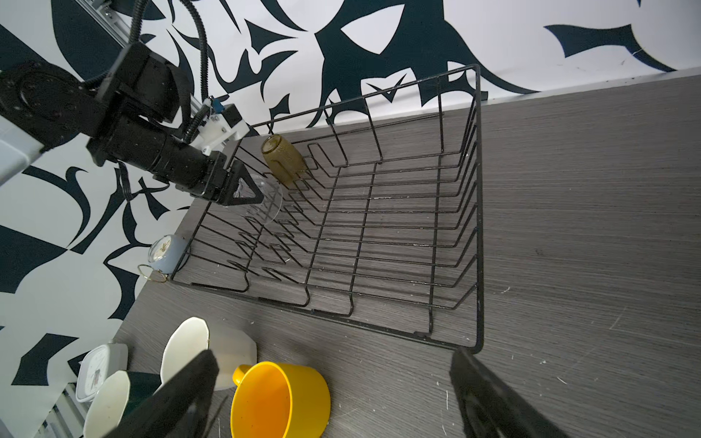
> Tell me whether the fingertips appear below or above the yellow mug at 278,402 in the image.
Above.
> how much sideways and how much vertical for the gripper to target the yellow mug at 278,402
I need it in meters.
0.071 metres left, 0.255 metres down.
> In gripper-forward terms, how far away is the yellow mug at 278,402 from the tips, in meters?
Roughly 0.125 metres.
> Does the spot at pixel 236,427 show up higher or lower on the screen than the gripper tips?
Lower.
